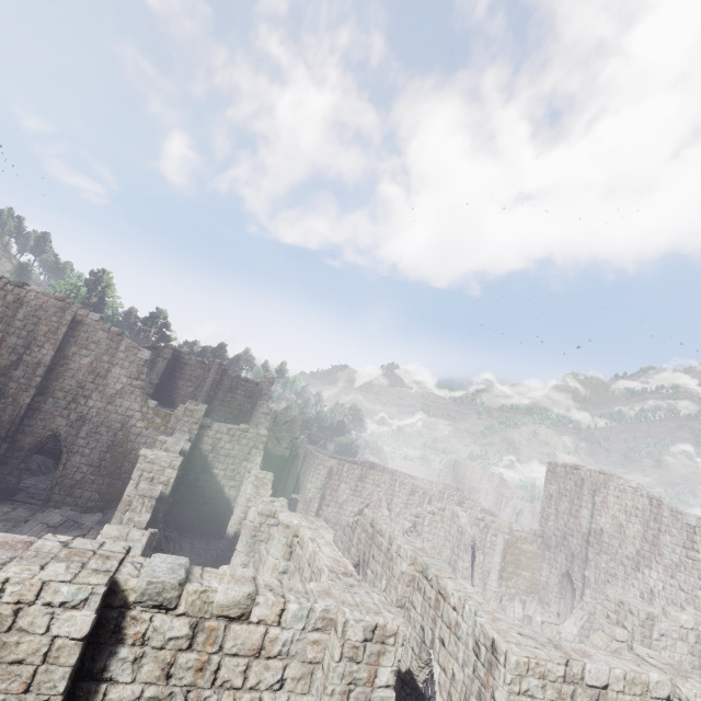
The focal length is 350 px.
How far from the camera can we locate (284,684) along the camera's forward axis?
5855 millimetres

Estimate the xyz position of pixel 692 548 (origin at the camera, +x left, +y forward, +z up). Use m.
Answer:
(-20.28, 20.77, -11.71)

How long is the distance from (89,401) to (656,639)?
101 feet

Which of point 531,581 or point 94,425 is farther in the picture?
point 531,581

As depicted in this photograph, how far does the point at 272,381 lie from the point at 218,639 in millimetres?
29850

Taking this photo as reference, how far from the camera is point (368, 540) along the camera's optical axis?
51.8 feet

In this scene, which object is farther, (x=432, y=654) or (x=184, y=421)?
(x=184, y=421)

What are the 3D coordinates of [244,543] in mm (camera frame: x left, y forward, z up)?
(4528, 15016, -8282)

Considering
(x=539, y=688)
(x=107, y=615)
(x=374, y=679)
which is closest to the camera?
(x=107, y=615)

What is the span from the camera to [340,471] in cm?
2950

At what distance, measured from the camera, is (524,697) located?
688 centimetres

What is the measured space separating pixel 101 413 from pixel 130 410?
1615mm

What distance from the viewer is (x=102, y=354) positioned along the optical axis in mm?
22516

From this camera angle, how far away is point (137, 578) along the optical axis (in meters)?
5.34

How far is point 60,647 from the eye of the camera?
468cm

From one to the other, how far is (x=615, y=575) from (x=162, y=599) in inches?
1201

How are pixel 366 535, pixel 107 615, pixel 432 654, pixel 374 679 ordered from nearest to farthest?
pixel 107 615, pixel 374 679, pixel 432 654, pixel 366 535

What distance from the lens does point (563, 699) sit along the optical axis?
290 inches

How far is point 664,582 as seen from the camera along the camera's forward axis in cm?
2148

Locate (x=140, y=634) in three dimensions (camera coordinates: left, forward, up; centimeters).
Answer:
(316, 528, -428)

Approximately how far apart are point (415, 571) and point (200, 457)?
17318 millimetres

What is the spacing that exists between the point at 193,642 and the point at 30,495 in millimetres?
24108

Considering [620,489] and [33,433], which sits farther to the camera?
[620,489]
